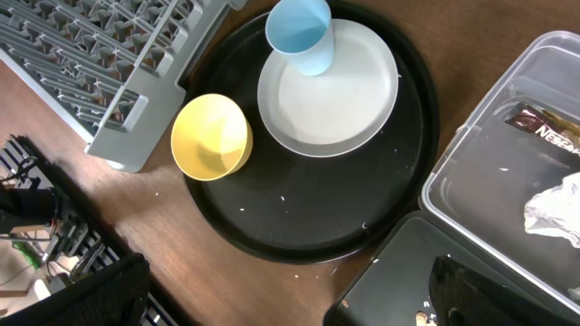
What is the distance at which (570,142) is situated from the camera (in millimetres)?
290

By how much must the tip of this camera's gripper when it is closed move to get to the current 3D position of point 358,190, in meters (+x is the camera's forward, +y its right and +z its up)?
(0.284, 0.092, -0.002)

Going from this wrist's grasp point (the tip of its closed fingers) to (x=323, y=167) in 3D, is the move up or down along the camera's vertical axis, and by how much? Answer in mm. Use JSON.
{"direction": "up", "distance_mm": 27}

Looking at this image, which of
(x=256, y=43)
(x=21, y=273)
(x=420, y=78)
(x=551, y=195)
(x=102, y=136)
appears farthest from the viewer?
(x=21, y=273)

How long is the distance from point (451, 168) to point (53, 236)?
0.624 m

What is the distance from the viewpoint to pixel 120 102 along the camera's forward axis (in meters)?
0.418

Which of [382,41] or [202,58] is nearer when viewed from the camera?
[382,41]

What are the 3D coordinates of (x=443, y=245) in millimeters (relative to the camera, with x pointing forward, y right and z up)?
(342, 183, -98)

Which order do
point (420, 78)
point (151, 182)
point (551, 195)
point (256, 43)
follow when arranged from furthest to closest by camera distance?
point (151, 182) > point (256, 43) > point (420, 78) > point (551, 195)

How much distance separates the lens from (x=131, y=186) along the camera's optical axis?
0.498 metres

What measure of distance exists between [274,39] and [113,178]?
1.229 ft

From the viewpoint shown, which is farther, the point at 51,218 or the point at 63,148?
the point at 63,148

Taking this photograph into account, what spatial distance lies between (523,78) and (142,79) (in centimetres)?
47.0

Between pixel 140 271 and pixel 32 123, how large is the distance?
2.305 ft

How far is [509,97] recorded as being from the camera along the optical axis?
33.1 centimetres

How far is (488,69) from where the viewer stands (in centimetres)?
35.2

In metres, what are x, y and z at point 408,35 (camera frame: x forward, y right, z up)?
(0.386, 0.160, 0.167)

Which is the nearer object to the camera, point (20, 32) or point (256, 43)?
point (256, 43)

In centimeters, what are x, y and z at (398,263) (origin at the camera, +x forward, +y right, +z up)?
(35.5, 13.4, -12.3)

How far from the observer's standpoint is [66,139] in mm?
559

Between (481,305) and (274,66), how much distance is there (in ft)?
1.303

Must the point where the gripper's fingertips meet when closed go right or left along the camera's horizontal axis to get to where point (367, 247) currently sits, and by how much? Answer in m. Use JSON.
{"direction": "right", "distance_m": 0.101}

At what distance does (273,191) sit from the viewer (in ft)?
1.362

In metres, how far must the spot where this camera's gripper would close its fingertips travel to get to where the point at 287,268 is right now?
0.324

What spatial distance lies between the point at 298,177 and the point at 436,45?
0.246m

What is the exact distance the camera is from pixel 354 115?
0.389m

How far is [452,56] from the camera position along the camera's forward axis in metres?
0.367
